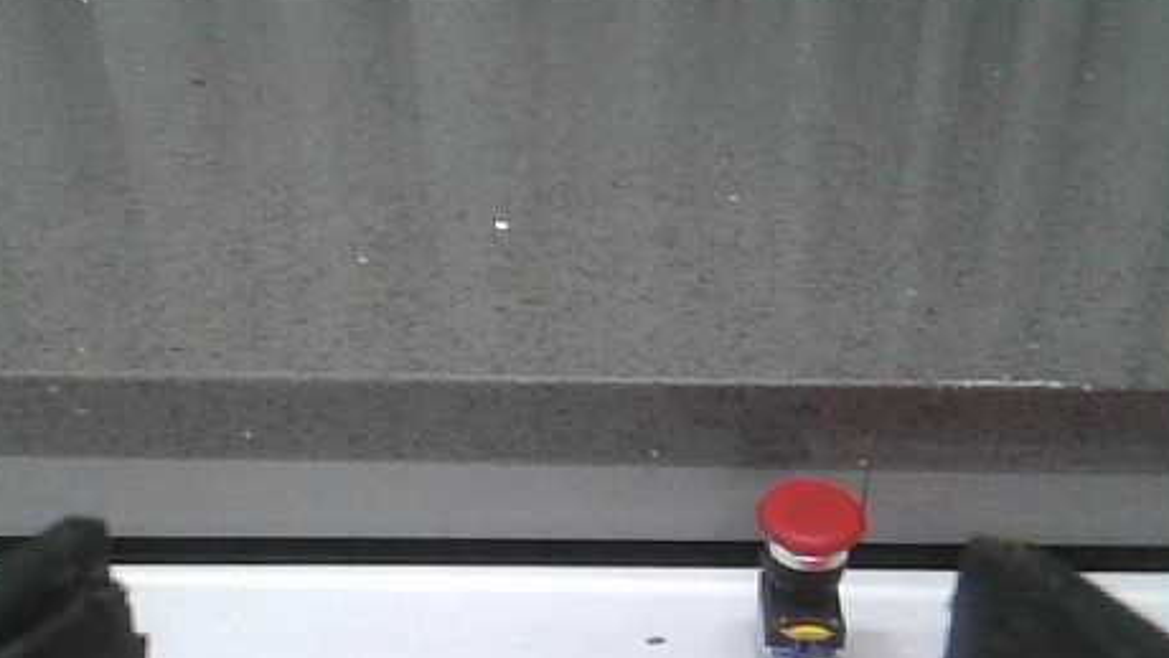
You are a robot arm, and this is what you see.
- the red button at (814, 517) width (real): 1.5 in
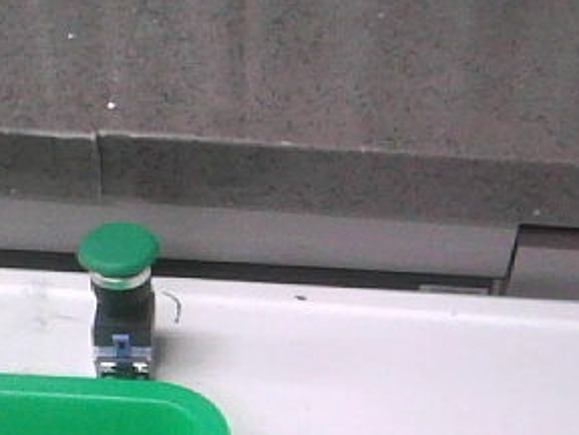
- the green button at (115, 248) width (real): 1.4 in
